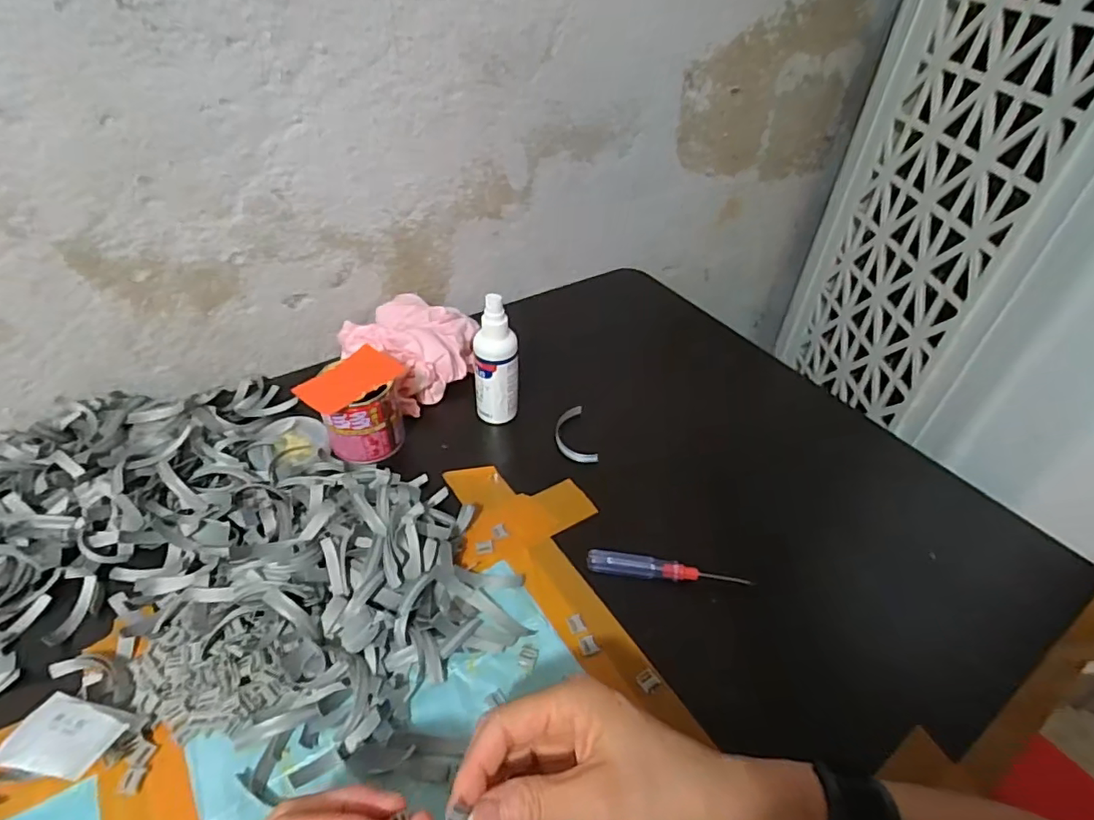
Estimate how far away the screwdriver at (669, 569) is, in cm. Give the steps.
Edges: (586, 559), (753, 583)
Physical size across the line of sight ≈ 12.7 cm
Size in the image = √((753 − 586)² + (583 − 559)²) = 169 px
Focal length ≈ 560 px
Depth = focal length × physical size ÷ size in the image = 560 × 12.7 ÷ 169 = 42.1 cm
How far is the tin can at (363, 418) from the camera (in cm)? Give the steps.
Edges: (328, 437), (402, 416)
Physical size across the line of sight ≈ 6.8 cm
Size in the image = √((402 − 328)² + (437 − 416)²) = 77 px
Depth = focal length × physical size ÷ size in the image = 560 × 6.8 ÷ 77 = 49.5 cm
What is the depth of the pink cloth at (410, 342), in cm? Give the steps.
Edges: (345, 321), (435, 404)
Physical size across the line of sight ≈ 12.5 cm
Size in the image = √((435 − 345)² + (404 − 321)²) = 122 px
Depth = focal length × physical size ÷ size in the image = 560 × 12.5 ÷ 122 = 57.4 cm
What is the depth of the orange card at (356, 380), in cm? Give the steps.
Edges: (305, 404), (392, 356)
Physical size across the line of sight ≈ 8.5 cm
Size in the image = √((392 − 305)² + (404 − 356)²) = 99 px
Depth = focal length × physical size ÷ size in the image = 560 × 8.5 ÷ 99 = 48.1 cm
